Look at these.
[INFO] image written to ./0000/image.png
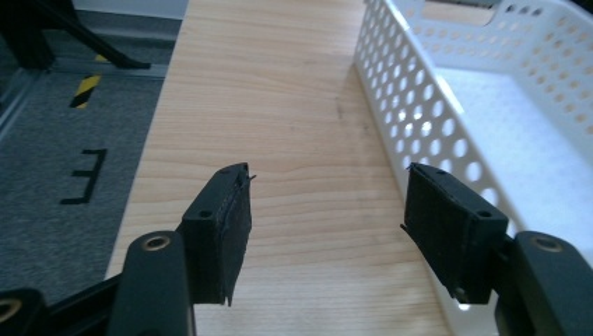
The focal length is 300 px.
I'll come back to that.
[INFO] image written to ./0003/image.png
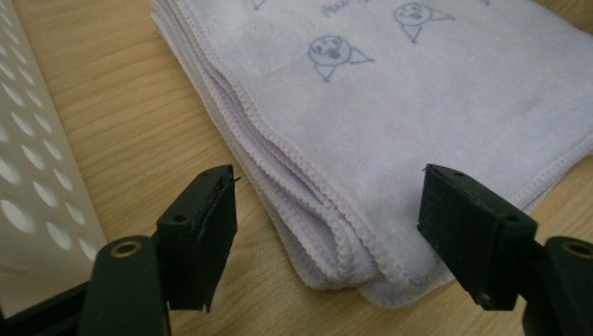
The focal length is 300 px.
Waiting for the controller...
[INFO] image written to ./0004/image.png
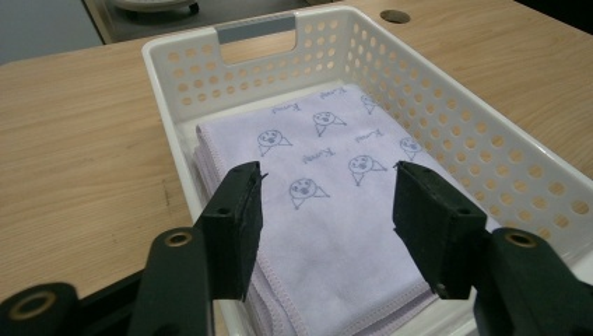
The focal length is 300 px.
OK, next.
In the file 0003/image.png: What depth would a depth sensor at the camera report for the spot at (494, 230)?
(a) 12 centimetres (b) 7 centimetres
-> (b)
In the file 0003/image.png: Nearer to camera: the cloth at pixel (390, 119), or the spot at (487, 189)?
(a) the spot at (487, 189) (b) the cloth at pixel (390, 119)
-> (a)
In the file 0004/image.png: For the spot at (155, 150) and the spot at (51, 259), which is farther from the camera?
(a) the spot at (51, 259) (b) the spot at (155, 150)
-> (b)
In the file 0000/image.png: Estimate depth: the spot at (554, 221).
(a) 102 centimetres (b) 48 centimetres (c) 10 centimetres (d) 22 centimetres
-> (d)
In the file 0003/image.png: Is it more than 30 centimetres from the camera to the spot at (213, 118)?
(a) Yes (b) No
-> (b)
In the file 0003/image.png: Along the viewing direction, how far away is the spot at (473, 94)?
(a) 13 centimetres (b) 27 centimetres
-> (a)
